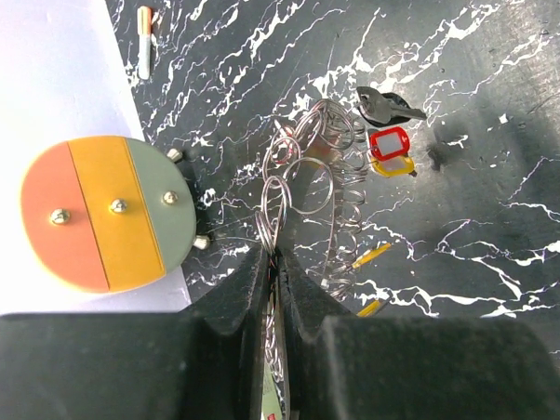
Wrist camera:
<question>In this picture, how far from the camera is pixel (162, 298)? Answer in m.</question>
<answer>0.697 m, roughly.</answer>
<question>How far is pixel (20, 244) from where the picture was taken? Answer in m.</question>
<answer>0.580 m or so.</answer>
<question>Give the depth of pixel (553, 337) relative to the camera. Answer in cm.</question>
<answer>I'd estimate 26.4 cm.</answer>
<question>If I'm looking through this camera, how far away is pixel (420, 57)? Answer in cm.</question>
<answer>The depth is 29.4 cm.</answer>
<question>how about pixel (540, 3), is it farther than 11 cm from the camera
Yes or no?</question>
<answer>yes</answer>
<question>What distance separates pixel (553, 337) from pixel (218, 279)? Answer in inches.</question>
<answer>Somewhere around 18.1 in.</answer>
